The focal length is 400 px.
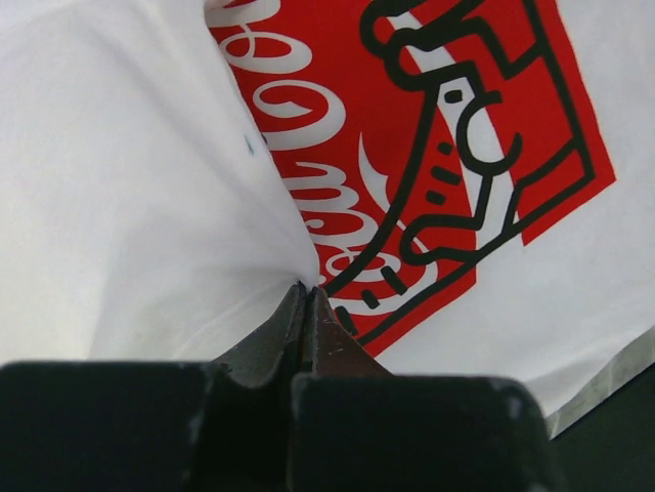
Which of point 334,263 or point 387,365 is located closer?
point 334,263

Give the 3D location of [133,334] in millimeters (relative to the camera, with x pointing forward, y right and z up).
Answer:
(175, -84, -38)

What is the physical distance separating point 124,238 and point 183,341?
51 millimetres

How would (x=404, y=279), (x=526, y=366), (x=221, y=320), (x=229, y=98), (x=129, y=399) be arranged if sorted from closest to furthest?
(x=129, y=399) → (x=229, y=98) → (x=221, y=320) → (x=404, y=279) → (x=526, y=366)

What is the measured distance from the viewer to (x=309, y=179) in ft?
0.641

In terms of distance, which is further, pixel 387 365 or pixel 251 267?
pixel 387 365

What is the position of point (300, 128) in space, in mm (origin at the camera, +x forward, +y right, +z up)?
(188, -12, 56)

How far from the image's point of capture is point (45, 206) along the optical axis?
165 millimetres

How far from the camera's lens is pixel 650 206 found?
247 millimetres

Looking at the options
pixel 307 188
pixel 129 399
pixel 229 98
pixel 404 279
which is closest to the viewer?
pixel 129 399

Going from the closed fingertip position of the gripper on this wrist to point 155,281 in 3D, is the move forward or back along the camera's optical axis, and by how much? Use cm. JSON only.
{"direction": "forward", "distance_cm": 2.0}

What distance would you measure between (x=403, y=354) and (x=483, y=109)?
0.466ft

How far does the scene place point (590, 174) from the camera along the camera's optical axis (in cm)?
23.1

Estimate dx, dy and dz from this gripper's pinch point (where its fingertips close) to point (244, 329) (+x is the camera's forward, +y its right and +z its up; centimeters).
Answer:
(2.4, -2.9, -1.7)

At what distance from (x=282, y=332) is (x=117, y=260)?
0.105m

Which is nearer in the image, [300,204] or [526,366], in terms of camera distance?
[300,204]

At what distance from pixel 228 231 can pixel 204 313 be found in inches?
1.54

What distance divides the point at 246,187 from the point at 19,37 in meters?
0.104

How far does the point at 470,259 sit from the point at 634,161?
116 mm

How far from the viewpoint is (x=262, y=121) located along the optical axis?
0.182 m

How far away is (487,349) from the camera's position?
249mm

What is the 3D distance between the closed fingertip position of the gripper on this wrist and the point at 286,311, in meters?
0.033

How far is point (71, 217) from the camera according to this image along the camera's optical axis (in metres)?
0.165

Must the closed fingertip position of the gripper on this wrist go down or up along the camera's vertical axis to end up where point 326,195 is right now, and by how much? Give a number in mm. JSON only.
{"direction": "up", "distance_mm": 44}

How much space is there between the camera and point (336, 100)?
7.40 inches

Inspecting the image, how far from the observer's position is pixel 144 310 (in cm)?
17.2

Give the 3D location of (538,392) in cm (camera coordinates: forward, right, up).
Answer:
(27.0, 14.5, -9.8)
